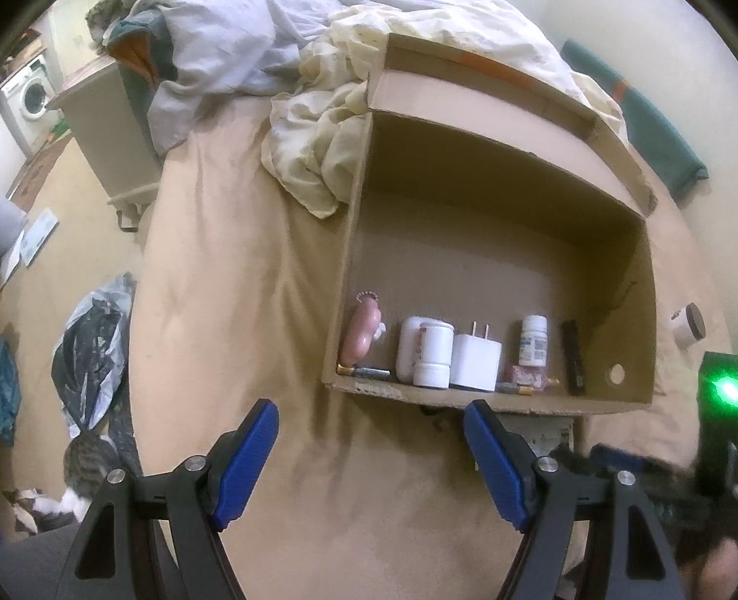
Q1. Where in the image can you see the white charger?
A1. column 474, row 362

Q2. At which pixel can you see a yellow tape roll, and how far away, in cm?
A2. I can't answer that: there isn't a yellow tape roll in the photo.

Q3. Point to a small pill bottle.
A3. column 532, row 341

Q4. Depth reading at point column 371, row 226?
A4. around 27.2 centimetres

